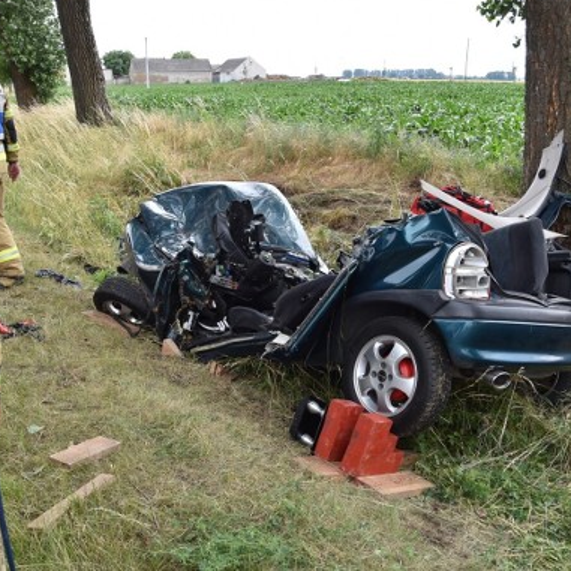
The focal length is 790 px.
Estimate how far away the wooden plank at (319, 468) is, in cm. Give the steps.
Edge pixels: (294, 459), (344, 476)
Real size ≈ 25.3 cm
Size in the image = √((344 − 294)² + (476 − 459)²) = 53 px
Distance from the camera = focal length × real size / size in the image = 790 × 25.3 / 53 = 377.1 cm
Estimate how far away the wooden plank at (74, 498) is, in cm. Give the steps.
Edge pixels: (32, 530), (111, 474)
Real size ≈ 38.3 cm
Size in the image = √((111 − 32)² + (530 − 474)²) = 97 px
Distance from the camera = focal length × real size / size in the image = 790 × 38.3 / 97 = 311.9 cm
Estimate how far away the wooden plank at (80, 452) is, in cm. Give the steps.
Edge pixels: (53, 460), (118, 441)
Real size ≈ 30.8 cm
Size in the image = √((118 − 53)² + (460 − 441)²) = 68 px
Distance from the camera = focal length × real size / size in the image = 790 × 30.8 / 68 = 357.8 cm
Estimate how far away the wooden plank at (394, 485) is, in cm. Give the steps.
Edge pixels: (355, 479), (432, 487)
Real size ≈ 35.5 cm
Size in the image = √((432 − 355)² + (487 − 479)²) = 77 px
Distance from the camera = focal length × real size / size in the image = 790 × 35.5 / 77 = 364.2 cm
